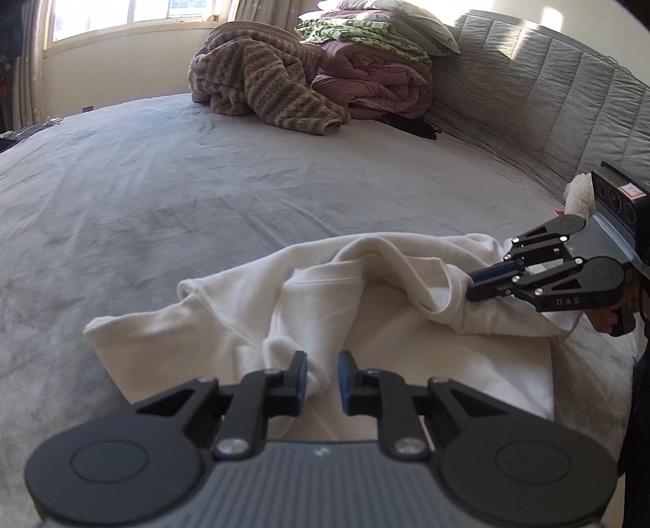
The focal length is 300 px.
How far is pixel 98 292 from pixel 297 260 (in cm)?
18.4

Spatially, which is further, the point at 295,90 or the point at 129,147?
the point at 295,90

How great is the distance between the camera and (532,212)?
60.4 cm

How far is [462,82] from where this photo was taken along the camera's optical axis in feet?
3.11

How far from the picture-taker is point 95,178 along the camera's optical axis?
381 millimetres

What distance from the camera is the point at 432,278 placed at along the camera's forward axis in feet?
0.78

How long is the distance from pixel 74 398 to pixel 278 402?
17.0 centimetres

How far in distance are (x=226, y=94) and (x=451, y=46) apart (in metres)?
0.95

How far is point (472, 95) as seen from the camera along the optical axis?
93.2 centimetres

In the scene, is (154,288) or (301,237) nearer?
(154,288)

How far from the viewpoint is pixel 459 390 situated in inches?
3.29

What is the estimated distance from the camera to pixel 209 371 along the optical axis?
165 millimetres

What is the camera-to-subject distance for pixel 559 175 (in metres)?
0.75

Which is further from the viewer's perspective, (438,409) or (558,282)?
(558,282)

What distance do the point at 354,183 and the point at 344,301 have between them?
34.3 centimetres

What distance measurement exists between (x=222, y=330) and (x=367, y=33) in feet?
3.74

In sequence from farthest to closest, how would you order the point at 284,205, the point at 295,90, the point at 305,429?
the point at 295,90, the point at 284,205, the point at 305,429

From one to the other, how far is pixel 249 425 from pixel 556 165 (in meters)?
1.16

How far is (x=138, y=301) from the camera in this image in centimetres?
22.2

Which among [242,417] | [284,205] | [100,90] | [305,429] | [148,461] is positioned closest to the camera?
[148,461]

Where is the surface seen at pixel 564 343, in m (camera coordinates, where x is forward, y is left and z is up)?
(0.274, -0.294, -0.069)

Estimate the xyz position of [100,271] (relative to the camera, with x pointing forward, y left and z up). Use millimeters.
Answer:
(238, 214, 15)

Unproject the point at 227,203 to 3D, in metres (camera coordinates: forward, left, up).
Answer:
(0.364, 0.119, 0.106)
